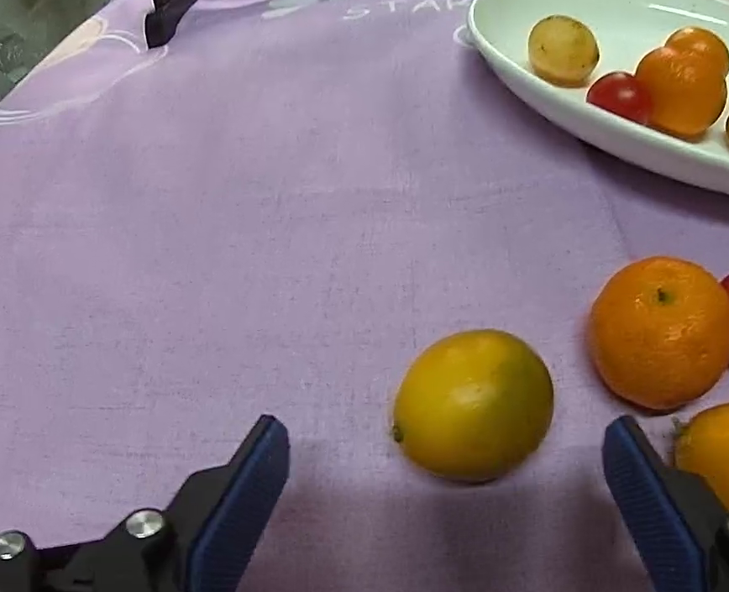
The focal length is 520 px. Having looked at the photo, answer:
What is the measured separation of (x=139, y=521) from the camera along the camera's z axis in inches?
3.06

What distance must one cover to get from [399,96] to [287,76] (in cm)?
7.0

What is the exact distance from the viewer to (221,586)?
7.6 centimetres

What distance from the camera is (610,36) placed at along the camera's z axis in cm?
27.2

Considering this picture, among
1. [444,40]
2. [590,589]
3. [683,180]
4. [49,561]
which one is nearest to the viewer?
[49,561]

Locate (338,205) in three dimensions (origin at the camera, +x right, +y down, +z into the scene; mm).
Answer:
(-10, -35, 201)

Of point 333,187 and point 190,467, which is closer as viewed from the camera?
point 190,467

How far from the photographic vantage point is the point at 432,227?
0.189 meters

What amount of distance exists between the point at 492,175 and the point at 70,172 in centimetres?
20.9

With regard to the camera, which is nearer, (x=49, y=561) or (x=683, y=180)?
(x=49, y=561)

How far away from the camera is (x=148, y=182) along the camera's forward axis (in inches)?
8.72

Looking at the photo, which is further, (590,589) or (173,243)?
(173,243)

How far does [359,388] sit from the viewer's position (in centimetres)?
15.1

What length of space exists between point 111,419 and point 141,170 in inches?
5.02

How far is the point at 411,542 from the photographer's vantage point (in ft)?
0.398

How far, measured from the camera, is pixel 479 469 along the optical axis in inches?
4.53

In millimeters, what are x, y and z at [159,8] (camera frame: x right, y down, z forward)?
(-173, -226, 347)

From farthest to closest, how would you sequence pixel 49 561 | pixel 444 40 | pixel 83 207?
pixel 444 40
pixel 83 207
pixel 49 561

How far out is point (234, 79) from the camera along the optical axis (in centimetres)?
27.4

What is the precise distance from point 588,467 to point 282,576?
0.087 metres

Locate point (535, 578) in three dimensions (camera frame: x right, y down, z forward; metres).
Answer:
(0.040, 0.072, 0.110)

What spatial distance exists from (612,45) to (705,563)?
30.3cm
